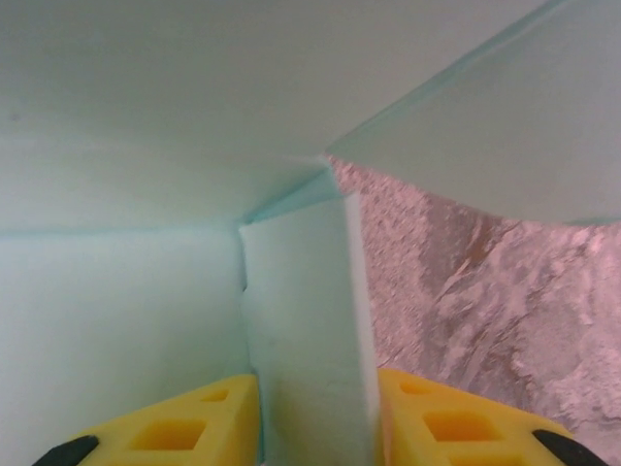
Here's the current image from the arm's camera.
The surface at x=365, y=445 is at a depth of 0.077 m.
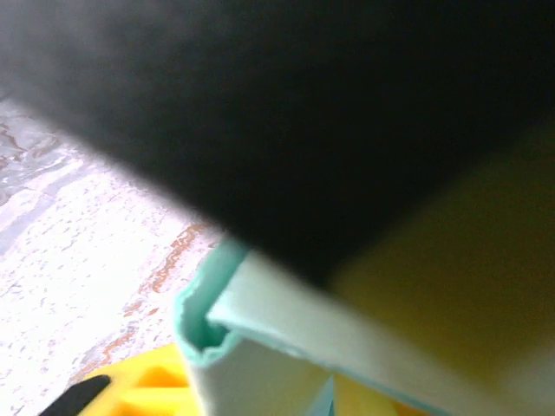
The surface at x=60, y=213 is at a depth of 0.202 m.
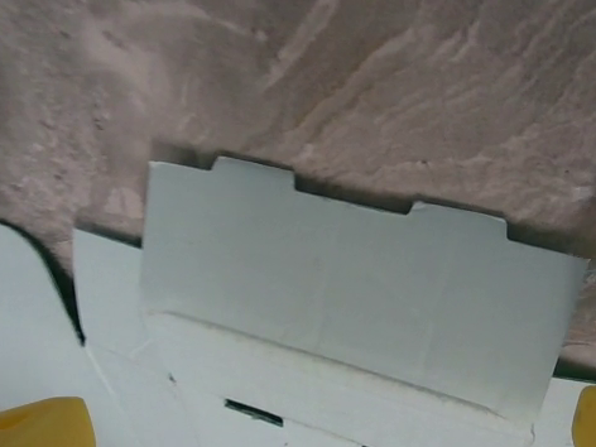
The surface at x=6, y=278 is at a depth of 0.198 m.
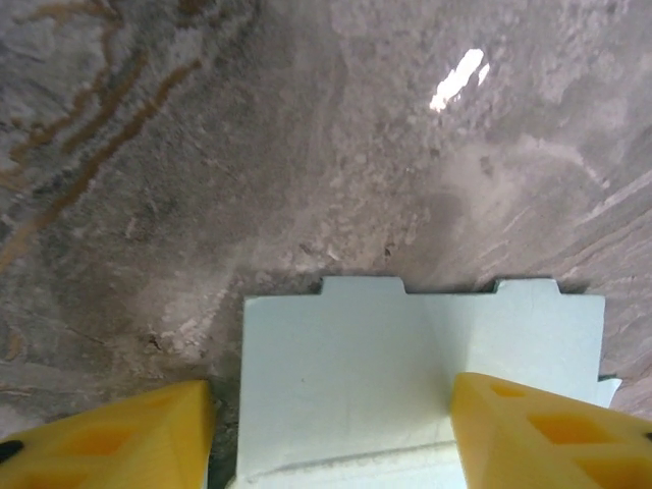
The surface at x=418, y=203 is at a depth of 0.081 m.
